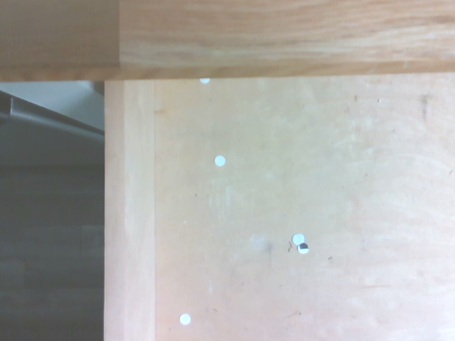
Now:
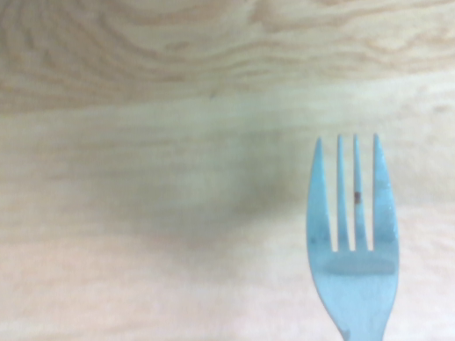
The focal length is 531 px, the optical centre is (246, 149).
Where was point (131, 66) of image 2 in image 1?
out of view
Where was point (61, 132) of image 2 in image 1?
out of view
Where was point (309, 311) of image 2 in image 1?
out of view
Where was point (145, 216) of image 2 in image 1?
out of view
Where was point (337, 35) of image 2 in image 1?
out of view
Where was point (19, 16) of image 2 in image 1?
out of view
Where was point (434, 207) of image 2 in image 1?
out of view
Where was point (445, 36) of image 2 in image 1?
out of view
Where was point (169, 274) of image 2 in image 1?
out of view
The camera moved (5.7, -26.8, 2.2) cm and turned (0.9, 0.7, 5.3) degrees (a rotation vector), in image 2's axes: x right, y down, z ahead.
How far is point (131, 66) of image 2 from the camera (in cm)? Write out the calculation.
In image 1: out of view, so can't triangulate
Depth ≈ 19.8 cm
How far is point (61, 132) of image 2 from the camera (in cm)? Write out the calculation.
In image 1: out of view, so can't triangulate
Depth ≈ 19.9 cm
